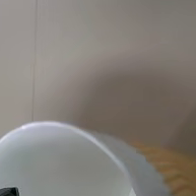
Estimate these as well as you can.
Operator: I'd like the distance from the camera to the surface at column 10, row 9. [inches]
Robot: That's 10.7 in.
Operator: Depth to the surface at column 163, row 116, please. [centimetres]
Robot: Estimated at 19.4 cm.
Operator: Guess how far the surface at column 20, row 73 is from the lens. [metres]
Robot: Close to 0.262 m.
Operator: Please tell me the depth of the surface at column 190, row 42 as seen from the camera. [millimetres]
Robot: About 190 mm from the camera.
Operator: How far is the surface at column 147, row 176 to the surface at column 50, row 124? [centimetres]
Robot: Somewhere around 3.1 cm.
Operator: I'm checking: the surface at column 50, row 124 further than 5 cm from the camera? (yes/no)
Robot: yes
